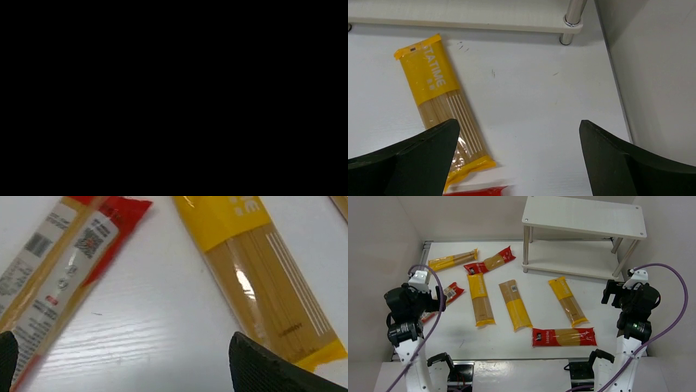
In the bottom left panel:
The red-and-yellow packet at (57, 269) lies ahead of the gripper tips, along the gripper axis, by 14.9cm.
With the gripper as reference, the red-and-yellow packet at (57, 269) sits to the left.
